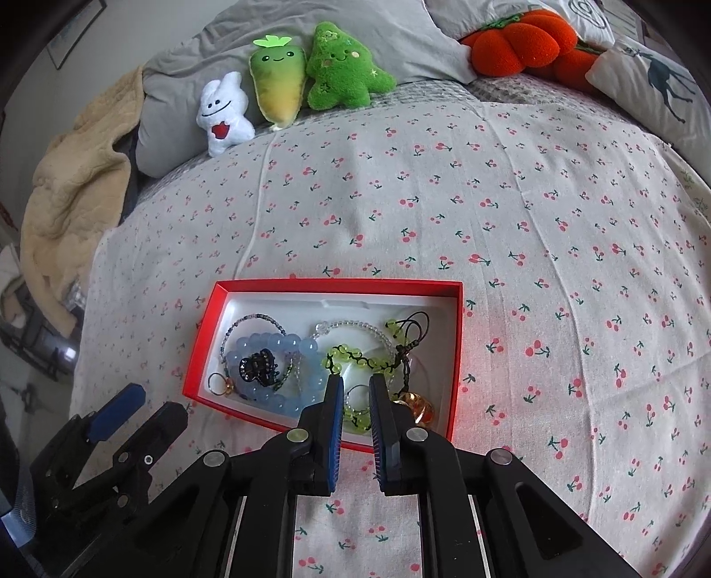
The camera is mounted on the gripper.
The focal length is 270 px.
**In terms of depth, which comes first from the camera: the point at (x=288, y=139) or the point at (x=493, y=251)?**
the point at (x=493, y=251)

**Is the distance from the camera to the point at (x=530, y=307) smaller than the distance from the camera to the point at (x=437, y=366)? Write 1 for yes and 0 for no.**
0

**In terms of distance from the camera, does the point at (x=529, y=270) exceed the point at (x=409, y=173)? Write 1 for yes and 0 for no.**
0

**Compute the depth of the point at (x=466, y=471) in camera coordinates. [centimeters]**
6.5cm

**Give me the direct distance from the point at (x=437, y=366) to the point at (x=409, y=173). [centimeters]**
21.2cm

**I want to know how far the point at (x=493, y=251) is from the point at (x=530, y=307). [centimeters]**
6.0cm

